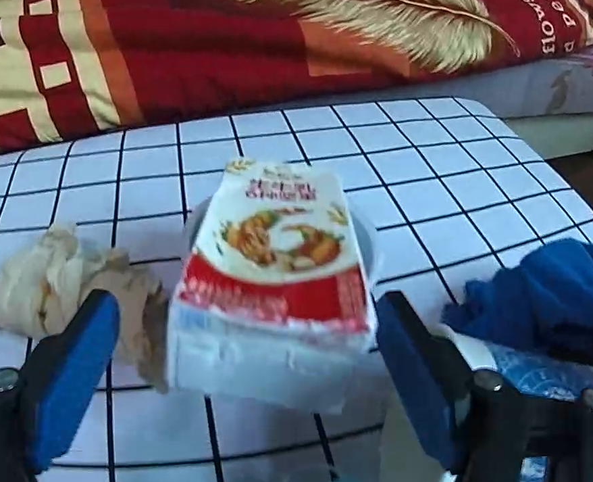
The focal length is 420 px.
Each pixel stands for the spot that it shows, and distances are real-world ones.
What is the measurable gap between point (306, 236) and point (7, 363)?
0.168 meters

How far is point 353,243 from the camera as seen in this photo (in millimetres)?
126

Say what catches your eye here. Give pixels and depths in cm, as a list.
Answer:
- beige crumpled tissue (52, 280): 15.7 cm

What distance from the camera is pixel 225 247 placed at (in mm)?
114

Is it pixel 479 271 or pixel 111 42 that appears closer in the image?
pixel 479 271

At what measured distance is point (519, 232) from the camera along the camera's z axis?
257 millimetres

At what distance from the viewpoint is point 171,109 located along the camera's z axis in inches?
12.91

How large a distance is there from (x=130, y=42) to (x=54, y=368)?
0.309 meters

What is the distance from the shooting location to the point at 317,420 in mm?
171

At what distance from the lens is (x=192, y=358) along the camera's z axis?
0.100 m

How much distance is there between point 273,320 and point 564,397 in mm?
108

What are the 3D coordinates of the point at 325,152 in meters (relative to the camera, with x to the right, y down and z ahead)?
(0.022, -0.066, 0.306)

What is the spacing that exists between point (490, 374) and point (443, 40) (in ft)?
1.304

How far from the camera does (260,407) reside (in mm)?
174

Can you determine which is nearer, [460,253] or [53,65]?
[460,253]

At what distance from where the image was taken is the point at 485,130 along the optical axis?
34.6 centimetres

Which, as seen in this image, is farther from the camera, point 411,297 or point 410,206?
point 410,206

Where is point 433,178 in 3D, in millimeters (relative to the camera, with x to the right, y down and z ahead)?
(102, -44, 292)
